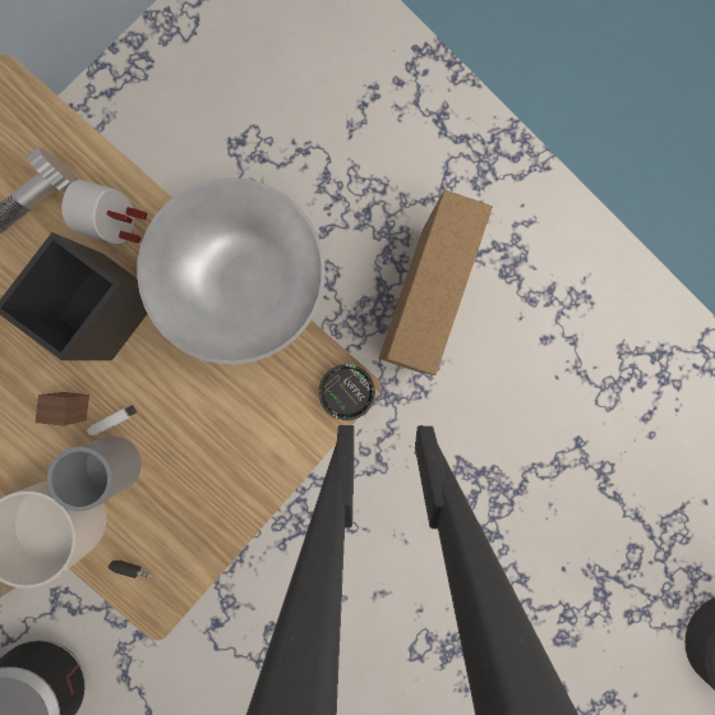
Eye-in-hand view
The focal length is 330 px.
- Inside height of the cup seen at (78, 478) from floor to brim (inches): 1.4 in
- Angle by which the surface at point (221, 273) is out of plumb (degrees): 86 degrees
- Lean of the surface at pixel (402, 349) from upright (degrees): 90 degrees
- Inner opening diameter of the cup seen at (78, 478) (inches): 1.8 in
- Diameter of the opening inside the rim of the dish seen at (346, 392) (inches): 1.8 in
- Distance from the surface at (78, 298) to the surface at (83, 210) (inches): 3.3 in
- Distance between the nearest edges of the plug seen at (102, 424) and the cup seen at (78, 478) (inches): 0.2 in
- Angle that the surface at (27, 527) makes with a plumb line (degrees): 90 degrees
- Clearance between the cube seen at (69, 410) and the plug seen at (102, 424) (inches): 0.3 in
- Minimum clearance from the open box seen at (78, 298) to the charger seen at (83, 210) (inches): 0.3 in
